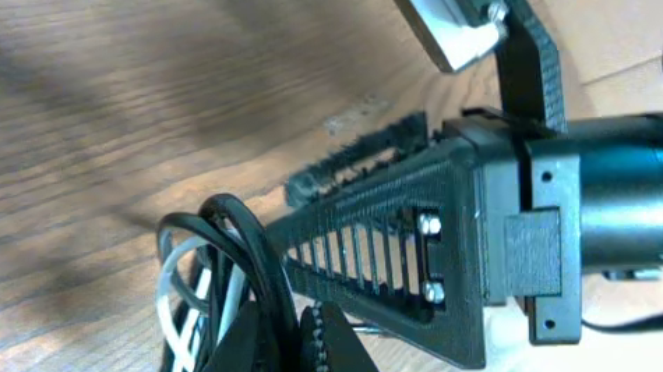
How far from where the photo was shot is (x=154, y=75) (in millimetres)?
280

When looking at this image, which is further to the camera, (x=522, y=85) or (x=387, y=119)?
(x=387, y=119)

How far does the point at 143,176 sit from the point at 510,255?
0.687 feet

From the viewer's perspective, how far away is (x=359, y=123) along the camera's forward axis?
0.40 m

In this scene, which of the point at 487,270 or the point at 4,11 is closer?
the point at 487,270

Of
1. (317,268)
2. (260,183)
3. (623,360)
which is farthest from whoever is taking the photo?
(623,360)

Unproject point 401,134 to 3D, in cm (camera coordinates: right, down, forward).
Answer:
(3.2, -2.4, 21.2)

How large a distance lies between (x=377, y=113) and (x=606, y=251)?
0.28m

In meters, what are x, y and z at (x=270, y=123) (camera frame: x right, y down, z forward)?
(-0.046, -0.047, 0.333)

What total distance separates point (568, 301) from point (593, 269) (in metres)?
0.03

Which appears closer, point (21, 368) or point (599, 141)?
point (599, 141)

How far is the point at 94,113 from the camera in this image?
0.25m

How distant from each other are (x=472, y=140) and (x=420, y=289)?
1.83 inches

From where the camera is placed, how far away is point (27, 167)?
0.730 ft

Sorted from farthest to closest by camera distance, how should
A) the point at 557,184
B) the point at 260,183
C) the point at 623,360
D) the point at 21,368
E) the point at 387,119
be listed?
the point at 623,360, the point at 387,119, the point at 260,183, the point at 21,368, the point at 557,184

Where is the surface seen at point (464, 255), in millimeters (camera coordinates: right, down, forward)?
(36, 19, 129)

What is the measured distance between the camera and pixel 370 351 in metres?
0.35

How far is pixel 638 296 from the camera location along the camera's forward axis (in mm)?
694

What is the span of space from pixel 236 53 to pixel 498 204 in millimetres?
252

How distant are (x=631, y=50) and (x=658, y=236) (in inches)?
26.16

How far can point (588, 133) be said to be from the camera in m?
0.16

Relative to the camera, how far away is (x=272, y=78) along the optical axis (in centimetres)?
34.4

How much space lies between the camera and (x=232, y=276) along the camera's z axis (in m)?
0.13
